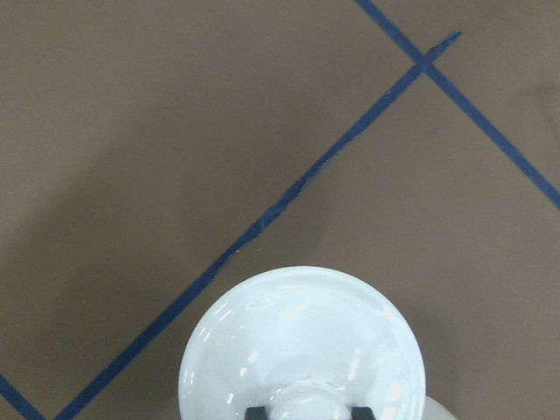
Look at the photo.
If you stretched a string from the point at (262, 247) straight to the point at (135, 322), how long would it be?
(1) 0.069 m
(2) 0.108 m
(3) 0.028 m
(4) 0.044 m
Answer: 2
If you stretched a string from the point at (534, 277) straight to the point at (290, 122), how long would it be?
(1) 0.226 m
(2) 0.130 m
Answer: 1
If you stretched a string from the point at (514, 180) straight to the point at (38, 233), how long would it be?
(1) 0.366 m
(2) 0.644 m
Answer: 1
How far is the point at (290, 122) from me, looking through this camera?
(1) 0.314 m
(2) 0.158 m
(3) 0.223 m
Answer: 1
Are the camera and the point at (38, 233) separated by more than 0.4 m?
(1) Yes
(2) No
Answer: 2
